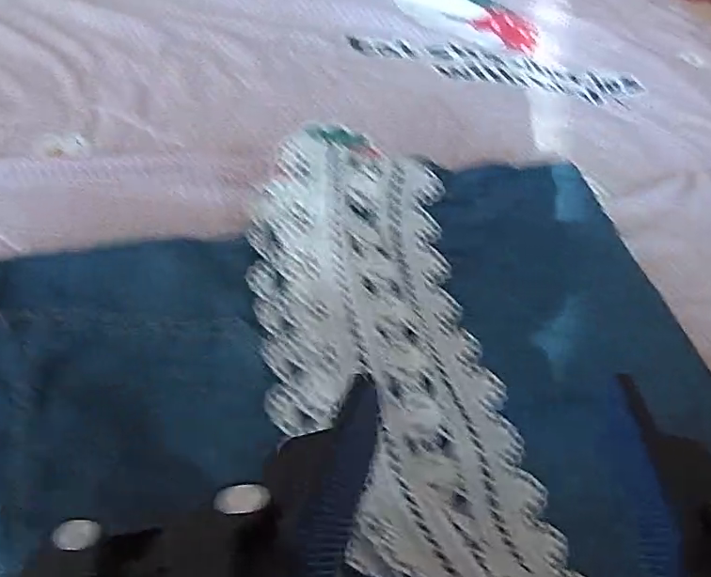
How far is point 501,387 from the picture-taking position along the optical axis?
0.201m

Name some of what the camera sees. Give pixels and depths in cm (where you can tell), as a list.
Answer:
- white lace strip [386, 330]
- blue denim pants [113, 405]: 16.9 cm

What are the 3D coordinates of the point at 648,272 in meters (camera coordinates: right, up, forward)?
(0.156, 0.007, 0.282)

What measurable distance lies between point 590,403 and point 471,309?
6.1 cm

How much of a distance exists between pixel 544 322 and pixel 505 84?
23.9 centimetres

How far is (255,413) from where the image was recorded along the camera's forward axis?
190 millimetres

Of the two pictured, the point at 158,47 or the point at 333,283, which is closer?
the point at 333,283

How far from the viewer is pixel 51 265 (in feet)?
0.637

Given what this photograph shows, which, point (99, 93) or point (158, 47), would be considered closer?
point (99, 93)

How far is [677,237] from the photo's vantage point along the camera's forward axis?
30.7cm

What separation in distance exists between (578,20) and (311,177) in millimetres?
446

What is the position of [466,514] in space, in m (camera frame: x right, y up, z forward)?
(0.032, -0.071, 0.168)

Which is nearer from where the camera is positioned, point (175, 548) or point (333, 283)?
point (175, 548)

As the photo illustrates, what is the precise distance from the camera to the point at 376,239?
0.728ft

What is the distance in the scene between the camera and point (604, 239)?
267 millimetres

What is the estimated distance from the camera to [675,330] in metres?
0.240

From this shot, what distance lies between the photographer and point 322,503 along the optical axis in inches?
3.28

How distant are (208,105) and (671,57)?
1.565ft
